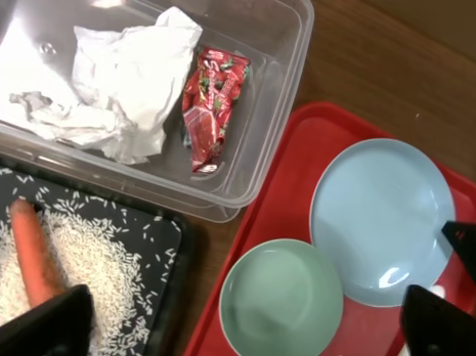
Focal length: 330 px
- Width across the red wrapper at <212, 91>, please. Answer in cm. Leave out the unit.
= 4.7
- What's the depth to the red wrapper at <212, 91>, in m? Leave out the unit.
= 0.328
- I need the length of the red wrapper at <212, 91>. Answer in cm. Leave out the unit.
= 11.1
